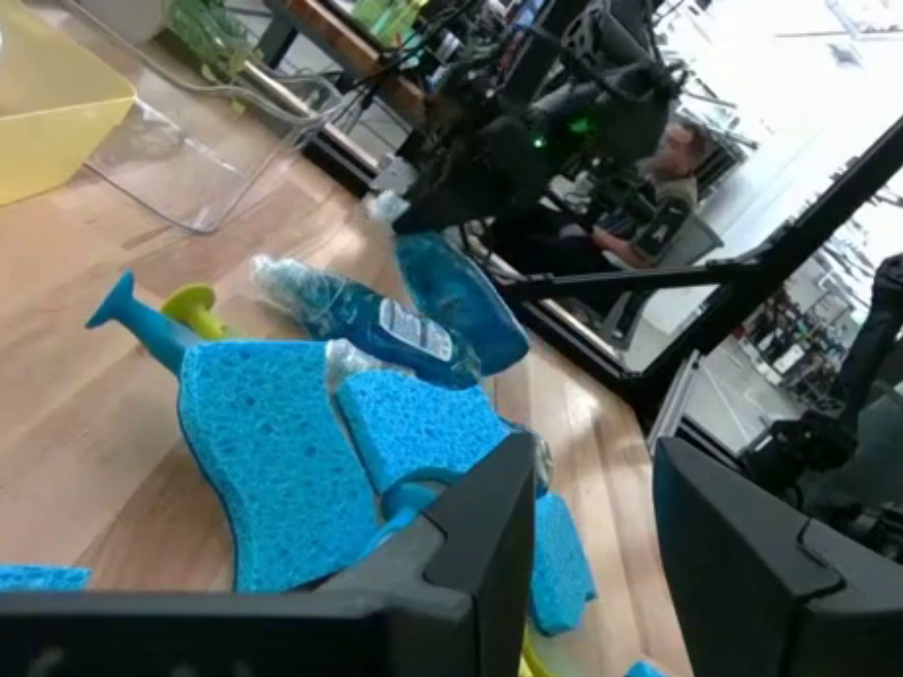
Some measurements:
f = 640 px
Give the depth of the soap bottle seen at [454, 293] relative to the camera. No need to be exact. Tell me briefly.
49 cm, roughly.
Give the depth of the yellow bin seen at [8, 136] relative to the camera. No need to be exact. Tell me briefly.
30 cm, roughly.
Give the depth of the blue sponge seen at [271, 450] relative to the camera. No need to be exact. Tell me briefly.
26 cm, roughly.
Shift needed to aim at the yellow bin seen at [8, 136], excluding any forward motion? No need to be exact. Answer in a sentence.
Translate 27 cm to the left and 5 cm up.
Give the horizontal offset in the image from the fingertips to the soap bottle seen at [454, 293]. No need to be exact. Tell me briefly.
Around 8 cm to the left.
What's the horizontal offset of the blue sponge seen at [271, 450] from the tool tip in this view? No need to be exact. Tell me briefly.
About 12 cm to the left.
